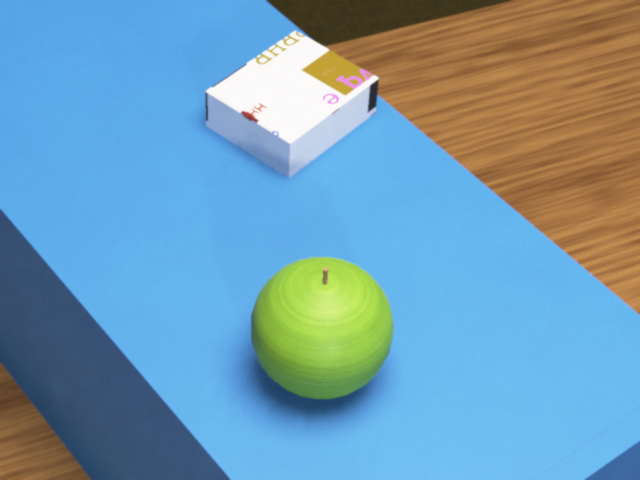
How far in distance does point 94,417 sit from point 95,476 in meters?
0.073

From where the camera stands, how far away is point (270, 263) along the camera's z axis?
2.581 feet

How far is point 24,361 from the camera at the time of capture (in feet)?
3.000

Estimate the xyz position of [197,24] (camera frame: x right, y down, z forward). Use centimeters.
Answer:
(-8.2, -14.5, 93.6)

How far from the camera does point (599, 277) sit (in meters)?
1.049

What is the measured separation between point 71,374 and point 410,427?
0.232m

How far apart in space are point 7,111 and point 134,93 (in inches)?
3.14

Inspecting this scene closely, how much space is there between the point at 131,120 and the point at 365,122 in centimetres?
14.6

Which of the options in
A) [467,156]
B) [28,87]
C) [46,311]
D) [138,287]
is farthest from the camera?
[467,156]

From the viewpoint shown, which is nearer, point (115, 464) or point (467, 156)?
point (115, 464)

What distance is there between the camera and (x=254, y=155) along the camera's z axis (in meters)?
0.846

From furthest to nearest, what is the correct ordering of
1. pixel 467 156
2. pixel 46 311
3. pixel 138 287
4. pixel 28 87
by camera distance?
pixel 467 156 → pixel 28 87 → pixel 46 311 → pixel 138 287

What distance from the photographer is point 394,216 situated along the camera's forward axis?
81.7 centimetres

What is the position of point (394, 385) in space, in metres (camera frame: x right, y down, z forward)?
(0.039, 0.076, 0.730)

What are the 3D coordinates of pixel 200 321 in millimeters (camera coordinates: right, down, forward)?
(-65, 44, 755)

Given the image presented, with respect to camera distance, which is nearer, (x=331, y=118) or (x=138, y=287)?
(x=138, y=287)

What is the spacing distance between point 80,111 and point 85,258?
126mm

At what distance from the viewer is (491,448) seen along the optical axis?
705mm

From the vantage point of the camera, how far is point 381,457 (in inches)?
27.48

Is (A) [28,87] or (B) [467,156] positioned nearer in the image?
(A) [28,87]

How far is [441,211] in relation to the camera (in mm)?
822

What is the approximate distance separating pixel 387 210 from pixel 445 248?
44 mm

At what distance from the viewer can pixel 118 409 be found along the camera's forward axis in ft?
2.587
